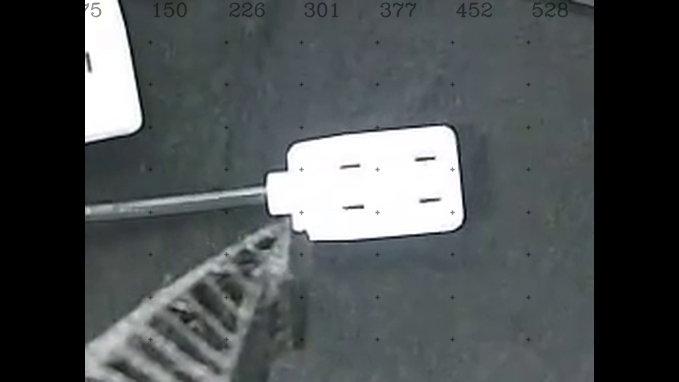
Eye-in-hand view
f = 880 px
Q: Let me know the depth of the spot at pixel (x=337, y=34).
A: roughly 27.3 centimeters
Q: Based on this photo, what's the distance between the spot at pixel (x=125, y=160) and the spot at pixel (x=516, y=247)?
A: roughly 12.3 centimeters
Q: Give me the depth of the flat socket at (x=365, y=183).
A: roughly 26.4 centimeters
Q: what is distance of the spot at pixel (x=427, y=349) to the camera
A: roughly 27.6 centimeters
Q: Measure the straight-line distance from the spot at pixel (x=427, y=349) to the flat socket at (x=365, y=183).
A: roughly 5.5 centimeters
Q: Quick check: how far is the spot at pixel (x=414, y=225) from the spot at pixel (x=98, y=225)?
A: roughly 9.6 centimeters
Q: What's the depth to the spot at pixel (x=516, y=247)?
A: roughly 27.3 centimeters
